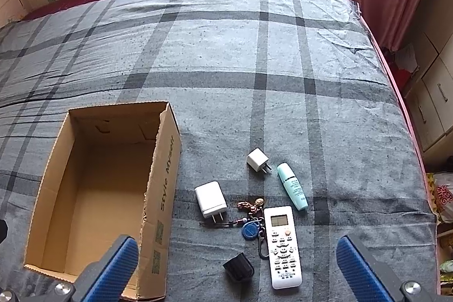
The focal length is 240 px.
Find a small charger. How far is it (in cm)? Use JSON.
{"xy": [209, 196], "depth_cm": 39.5}
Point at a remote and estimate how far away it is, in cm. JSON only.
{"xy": [286, 274], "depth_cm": 34.3}
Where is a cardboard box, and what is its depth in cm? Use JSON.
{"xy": [109, 178], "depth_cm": 42.9}
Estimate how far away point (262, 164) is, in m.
0.43
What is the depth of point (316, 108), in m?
0.50
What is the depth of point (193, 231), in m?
0.39
